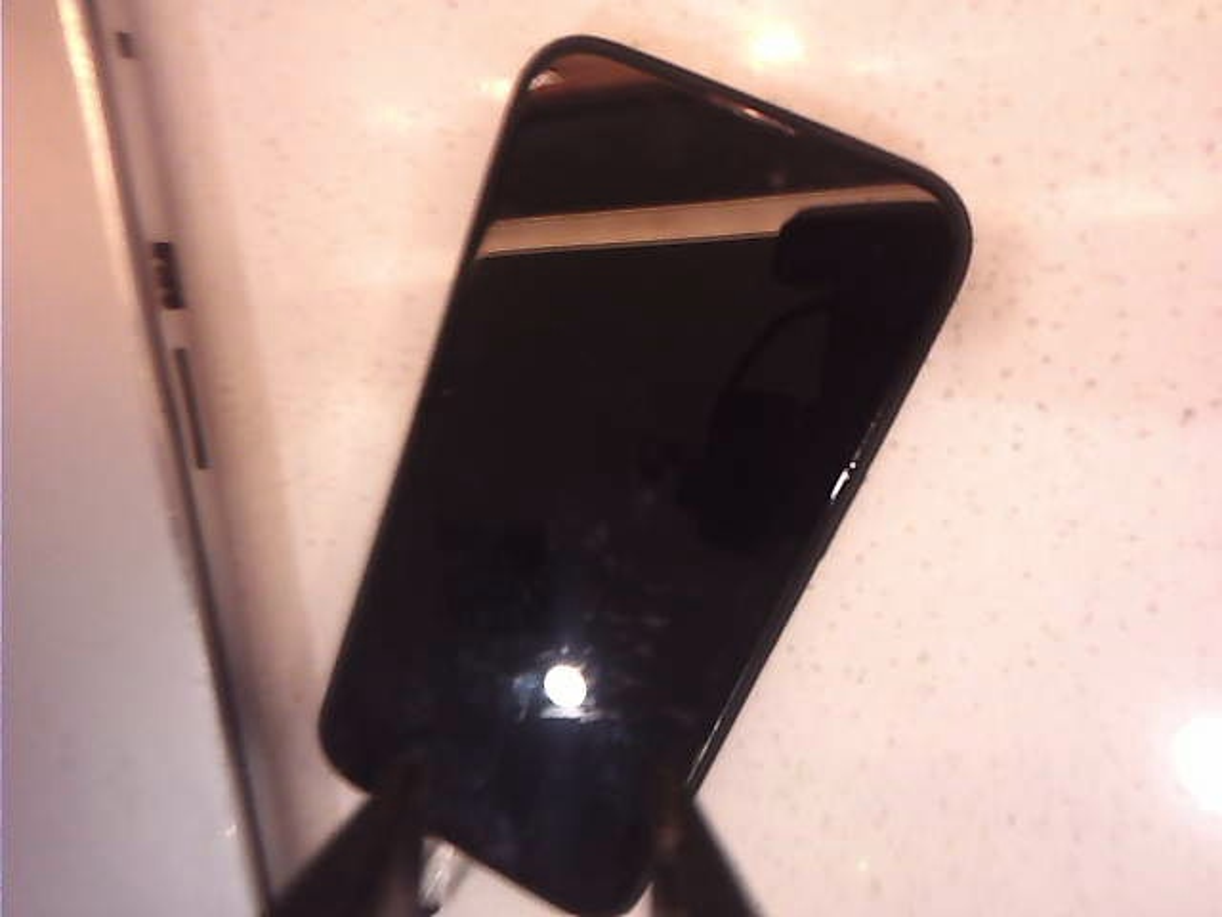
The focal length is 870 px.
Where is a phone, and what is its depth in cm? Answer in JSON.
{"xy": [707, 285], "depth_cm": 14.4}
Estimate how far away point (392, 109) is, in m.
0.165
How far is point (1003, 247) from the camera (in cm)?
13.8
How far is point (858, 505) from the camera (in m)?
0.155
